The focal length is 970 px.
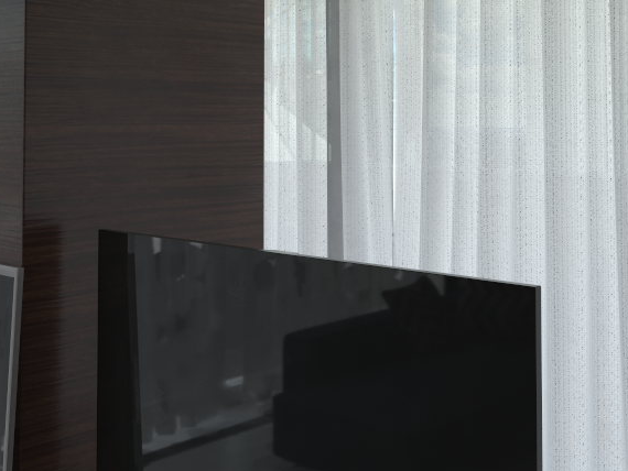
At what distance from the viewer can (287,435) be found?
6.68 ft

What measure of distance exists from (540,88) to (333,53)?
89cm

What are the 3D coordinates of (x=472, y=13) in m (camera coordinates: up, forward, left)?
(0.75, 3.25, -0.54)

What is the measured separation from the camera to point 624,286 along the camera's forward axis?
114 inches

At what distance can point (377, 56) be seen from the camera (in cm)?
355

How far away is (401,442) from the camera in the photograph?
183 centimetres

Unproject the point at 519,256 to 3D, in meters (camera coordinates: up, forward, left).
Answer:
(-0.07, 3.18, -0.67)

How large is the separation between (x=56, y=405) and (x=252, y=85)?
3.39ft

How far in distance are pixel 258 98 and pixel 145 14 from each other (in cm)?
47

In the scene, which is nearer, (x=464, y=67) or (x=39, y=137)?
(x=39, y=137)

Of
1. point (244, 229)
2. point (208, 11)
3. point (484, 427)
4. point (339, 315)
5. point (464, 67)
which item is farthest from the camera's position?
point (464, 67)

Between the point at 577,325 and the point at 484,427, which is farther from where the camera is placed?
the point at 577,325

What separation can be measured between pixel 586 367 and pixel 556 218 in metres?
0.47

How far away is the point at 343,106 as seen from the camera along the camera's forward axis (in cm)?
360

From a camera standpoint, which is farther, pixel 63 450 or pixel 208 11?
pixel 208 11

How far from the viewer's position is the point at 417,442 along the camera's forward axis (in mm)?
1804

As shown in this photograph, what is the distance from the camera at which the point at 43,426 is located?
2.50 meters

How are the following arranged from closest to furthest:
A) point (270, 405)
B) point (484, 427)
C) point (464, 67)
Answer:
1. point (484, 427)
2. point (270, 405)
3. point (464, 67)

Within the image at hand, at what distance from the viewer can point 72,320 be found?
2528mm

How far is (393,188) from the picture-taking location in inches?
139

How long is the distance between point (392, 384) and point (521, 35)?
164 centimetres

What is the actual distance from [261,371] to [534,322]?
672mm

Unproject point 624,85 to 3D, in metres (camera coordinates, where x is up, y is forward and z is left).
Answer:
(0.44, 2.84, -0.93)
